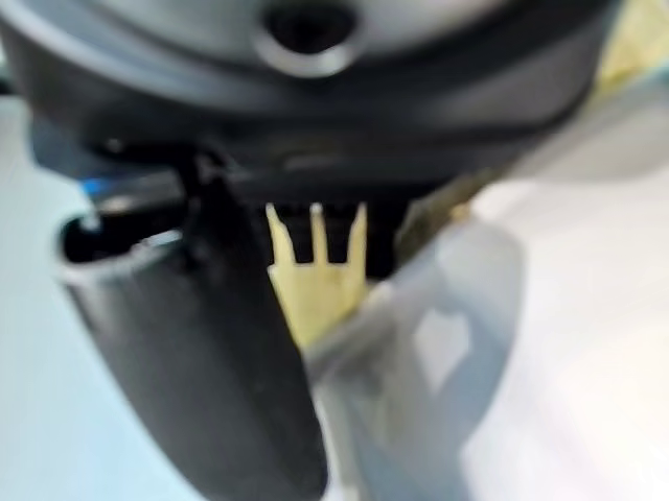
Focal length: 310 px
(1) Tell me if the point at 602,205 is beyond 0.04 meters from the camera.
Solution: yes
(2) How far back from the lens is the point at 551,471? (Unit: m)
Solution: about 0.090 meters
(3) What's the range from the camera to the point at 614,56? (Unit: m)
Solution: about 0.081 meters
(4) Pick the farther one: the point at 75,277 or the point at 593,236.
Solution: the point at 593,236
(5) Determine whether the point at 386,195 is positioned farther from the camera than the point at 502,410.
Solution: no
